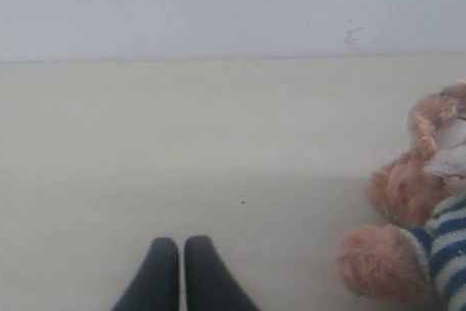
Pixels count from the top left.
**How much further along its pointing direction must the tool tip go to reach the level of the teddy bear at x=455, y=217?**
around 16.4 cm

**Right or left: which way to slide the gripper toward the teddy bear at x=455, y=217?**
right

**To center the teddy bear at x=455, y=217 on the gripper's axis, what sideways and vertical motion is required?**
right 16.2 cm; down 7.5 cm

